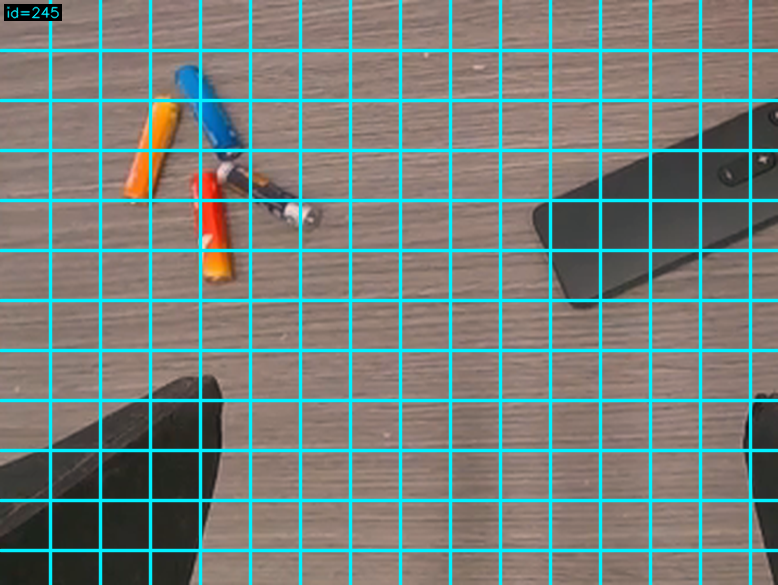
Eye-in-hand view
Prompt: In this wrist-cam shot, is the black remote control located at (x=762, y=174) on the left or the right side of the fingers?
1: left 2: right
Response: 2

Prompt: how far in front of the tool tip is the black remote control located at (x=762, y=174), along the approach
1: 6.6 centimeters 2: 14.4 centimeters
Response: 2

